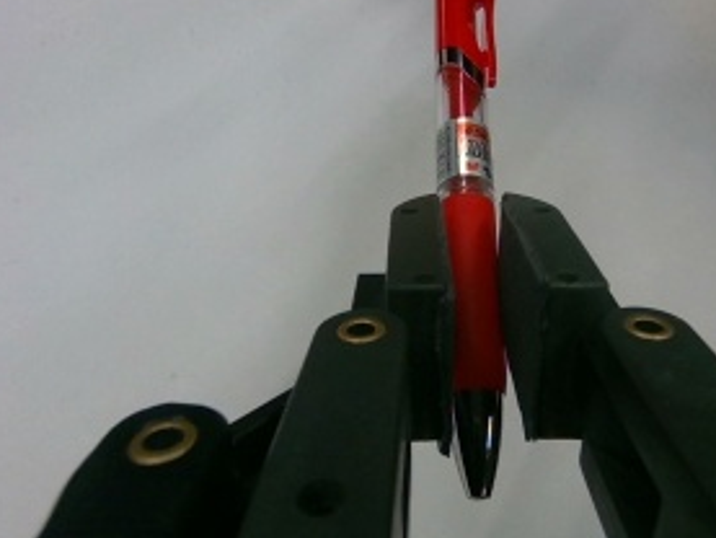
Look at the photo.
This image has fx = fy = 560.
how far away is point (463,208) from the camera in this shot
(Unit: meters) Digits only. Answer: 0.101
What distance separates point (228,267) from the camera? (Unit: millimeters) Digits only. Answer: 199
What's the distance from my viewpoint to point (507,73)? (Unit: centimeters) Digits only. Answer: 25.8
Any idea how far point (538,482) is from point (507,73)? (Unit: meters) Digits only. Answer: 0.187
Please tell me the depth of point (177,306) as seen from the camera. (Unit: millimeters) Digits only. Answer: 191
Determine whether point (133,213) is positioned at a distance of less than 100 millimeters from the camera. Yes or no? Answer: no
